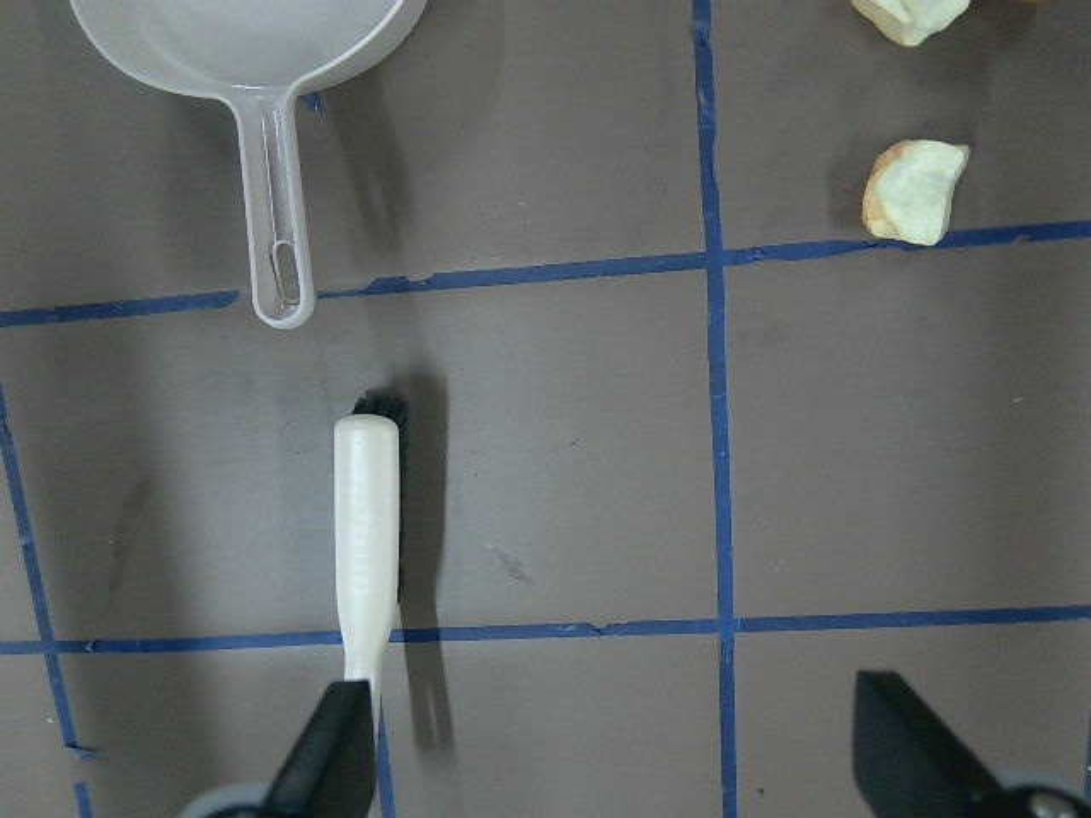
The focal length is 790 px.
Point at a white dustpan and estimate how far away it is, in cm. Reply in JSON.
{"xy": [251, 55], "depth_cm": 48.1}
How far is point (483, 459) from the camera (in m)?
0.52
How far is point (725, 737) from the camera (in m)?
0.54
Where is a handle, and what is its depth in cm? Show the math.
Pixel: (282, 285)
Opposite edges: (245, 214), (303, 208)
Size in the image = sqrt((303 - 245)**2 + (214 - 208)**2) = 58 px
Physical size ~ 3.2 cm
Distance from the camera = focal length * physical size / size in the image = 790 * 3.2 / 58 = 43.6 cm
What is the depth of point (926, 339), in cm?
47.6
